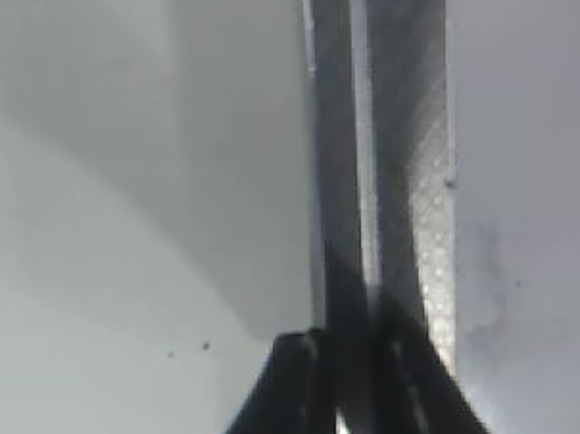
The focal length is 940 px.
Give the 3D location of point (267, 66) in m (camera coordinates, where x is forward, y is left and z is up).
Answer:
(0.115, 0.003, 0.018)

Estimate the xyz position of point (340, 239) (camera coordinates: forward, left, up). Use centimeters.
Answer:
(12.2, -0.7, -0.3)

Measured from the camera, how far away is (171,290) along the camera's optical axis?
12.8 cm

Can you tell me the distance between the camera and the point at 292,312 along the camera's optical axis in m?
0.130

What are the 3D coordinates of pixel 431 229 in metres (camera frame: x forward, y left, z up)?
(0.122, -0.018, -0.002)

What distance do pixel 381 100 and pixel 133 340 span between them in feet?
0.157

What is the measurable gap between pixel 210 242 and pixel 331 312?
1.9 cm

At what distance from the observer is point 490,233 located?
0.124m

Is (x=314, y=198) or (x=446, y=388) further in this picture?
(x=314, y=198)

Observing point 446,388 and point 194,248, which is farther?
point 194,248

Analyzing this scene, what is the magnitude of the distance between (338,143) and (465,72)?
18mm

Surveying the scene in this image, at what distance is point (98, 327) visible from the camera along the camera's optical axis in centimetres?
13.0

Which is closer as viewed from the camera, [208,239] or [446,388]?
[446,388]

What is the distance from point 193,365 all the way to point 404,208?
1.48 inches

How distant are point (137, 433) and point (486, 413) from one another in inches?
1.95

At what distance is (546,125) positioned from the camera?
0.118 m

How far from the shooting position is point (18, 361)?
132 millimetres

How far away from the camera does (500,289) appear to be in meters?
0.127

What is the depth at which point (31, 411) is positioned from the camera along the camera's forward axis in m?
0.136

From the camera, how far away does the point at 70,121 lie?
117 millimetres
